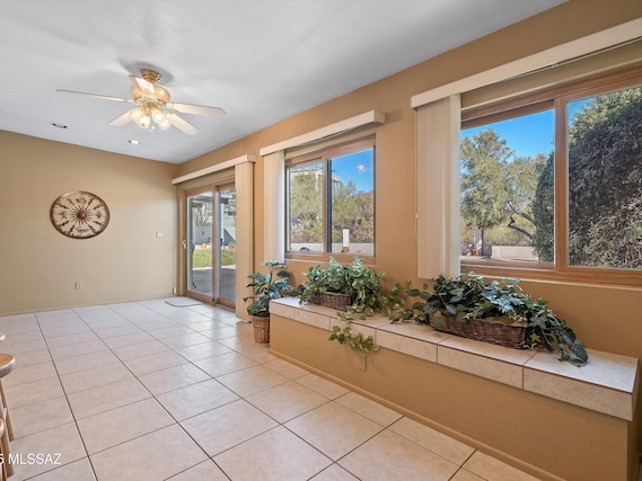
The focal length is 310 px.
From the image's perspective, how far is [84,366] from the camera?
2.96 m

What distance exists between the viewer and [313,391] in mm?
2499

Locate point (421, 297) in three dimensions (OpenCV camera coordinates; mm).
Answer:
(778, 444, 2395)

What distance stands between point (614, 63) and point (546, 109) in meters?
0.39

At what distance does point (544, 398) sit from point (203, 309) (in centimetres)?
484

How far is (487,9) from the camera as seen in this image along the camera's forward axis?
1.99 meters

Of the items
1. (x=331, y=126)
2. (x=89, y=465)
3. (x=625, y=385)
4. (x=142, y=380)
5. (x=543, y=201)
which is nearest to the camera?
(x=625, y=385)

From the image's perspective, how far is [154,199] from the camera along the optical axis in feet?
20.0

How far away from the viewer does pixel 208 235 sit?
5.79 metres

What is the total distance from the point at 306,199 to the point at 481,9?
2.48 m

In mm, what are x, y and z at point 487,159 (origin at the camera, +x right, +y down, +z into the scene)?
(1302, -634, 2407)

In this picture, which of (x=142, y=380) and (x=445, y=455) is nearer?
(x=445, y=455)

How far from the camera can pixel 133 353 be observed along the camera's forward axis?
3.29m

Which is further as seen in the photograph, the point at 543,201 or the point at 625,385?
the point at 543,201

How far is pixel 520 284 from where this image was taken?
2.10m

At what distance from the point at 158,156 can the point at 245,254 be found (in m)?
2.95

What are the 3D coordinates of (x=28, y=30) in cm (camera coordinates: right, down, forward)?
(-212, -153, 228)

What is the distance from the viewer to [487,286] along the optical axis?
2.07 m

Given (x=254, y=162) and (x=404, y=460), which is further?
(x=254, y=162)

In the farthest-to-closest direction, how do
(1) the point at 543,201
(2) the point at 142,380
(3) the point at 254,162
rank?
(3) the point at 254,162
(2) the point at 142,380
(1) the point at 543,201

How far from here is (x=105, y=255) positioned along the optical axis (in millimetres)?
5529

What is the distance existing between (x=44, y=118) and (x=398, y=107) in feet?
14.6

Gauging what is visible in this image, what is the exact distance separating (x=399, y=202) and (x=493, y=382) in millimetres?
1527
